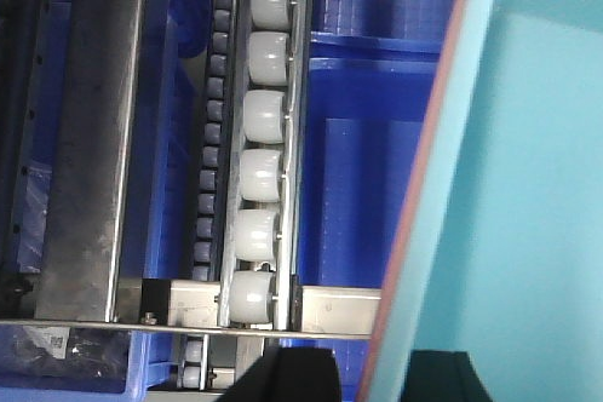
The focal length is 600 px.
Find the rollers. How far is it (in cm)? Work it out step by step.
Position in the image: (260, 182)
Opposite edges: (237, 160), (287, 164)
Apparent size = √((287 − 237)² + (164 − 160)²) = 50 px
Actual size ≈ 2.7 cm
Depth = focal length × actual size / apparent size = 600 × 2.7 / 50 = 32.4 cm
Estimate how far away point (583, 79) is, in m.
0.204
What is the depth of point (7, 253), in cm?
31.5
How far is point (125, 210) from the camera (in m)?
0.307
